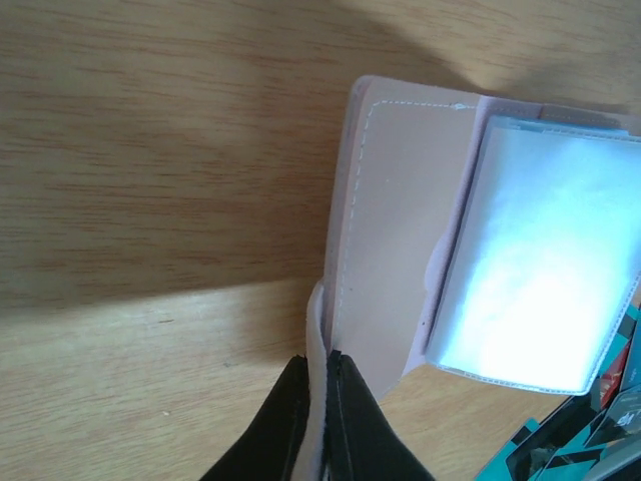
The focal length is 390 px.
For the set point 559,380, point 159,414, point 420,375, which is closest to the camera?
point 159,414

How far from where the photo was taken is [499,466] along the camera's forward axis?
24.2cm

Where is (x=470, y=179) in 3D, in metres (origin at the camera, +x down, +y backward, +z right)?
(-0.019, -0.131, 0.051)

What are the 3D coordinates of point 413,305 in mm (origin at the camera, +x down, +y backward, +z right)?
(23, -136, 33)

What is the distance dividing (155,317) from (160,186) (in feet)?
0.12

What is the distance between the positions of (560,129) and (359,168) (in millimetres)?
69

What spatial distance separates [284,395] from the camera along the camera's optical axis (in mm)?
71

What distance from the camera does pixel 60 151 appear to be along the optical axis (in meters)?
0.08

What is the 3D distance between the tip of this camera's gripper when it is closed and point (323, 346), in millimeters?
11

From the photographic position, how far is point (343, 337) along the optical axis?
11.2 cm

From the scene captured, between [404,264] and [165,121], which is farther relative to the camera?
[404,264]

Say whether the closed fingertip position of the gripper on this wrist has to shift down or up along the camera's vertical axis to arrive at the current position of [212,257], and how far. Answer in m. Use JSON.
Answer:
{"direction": "up", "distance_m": 0.029}

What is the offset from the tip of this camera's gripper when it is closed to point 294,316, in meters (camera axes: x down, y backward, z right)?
(-0.009, -0.030, -0.008)

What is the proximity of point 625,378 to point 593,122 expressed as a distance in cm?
21.8

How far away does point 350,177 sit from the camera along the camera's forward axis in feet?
0.31

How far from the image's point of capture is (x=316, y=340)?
9.1cm

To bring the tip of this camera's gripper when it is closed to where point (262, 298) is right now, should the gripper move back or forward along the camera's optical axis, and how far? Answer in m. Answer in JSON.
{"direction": "forward", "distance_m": 0.022}

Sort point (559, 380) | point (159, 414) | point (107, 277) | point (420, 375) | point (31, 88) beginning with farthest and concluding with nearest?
point (420, 375), point (559, 380), point (159, 414), point (107, 277), point (31, 88)

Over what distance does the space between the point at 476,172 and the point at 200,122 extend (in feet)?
0.29

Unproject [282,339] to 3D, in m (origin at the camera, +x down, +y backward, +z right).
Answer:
(0.033, -0.127, -0.011)

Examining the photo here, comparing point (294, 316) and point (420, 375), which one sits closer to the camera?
point (294, 316)

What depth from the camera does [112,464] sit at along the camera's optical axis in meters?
0.12

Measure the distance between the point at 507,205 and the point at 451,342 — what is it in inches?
2.13

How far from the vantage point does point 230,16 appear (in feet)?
0.28

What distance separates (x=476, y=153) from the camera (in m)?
0.13

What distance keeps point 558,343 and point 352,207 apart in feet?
0.32

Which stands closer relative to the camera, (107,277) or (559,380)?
(107,277)
